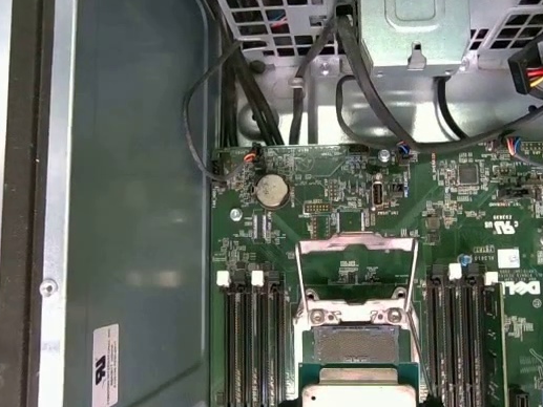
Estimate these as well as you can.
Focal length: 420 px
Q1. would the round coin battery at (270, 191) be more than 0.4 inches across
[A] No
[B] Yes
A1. B

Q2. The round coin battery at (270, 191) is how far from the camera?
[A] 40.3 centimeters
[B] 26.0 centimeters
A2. B

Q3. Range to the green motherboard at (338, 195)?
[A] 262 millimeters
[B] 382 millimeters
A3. A

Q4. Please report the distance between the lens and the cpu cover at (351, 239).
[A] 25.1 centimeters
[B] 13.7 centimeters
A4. A

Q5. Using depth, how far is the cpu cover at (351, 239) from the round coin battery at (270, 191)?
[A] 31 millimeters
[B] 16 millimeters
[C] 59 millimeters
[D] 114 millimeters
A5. C

